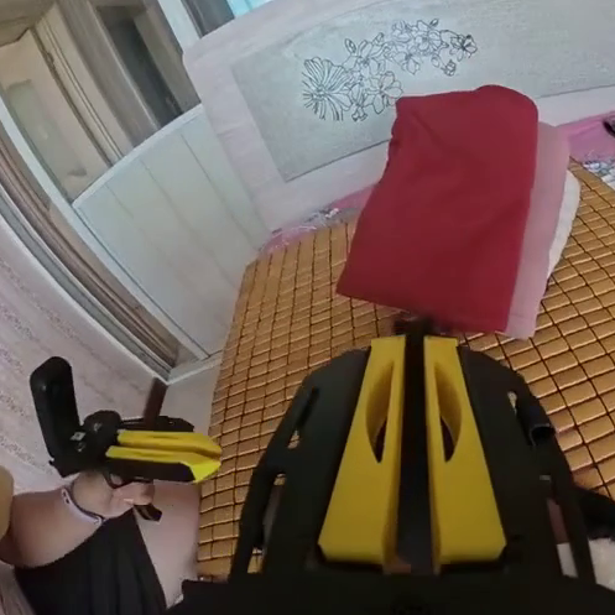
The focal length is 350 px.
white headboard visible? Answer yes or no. yes
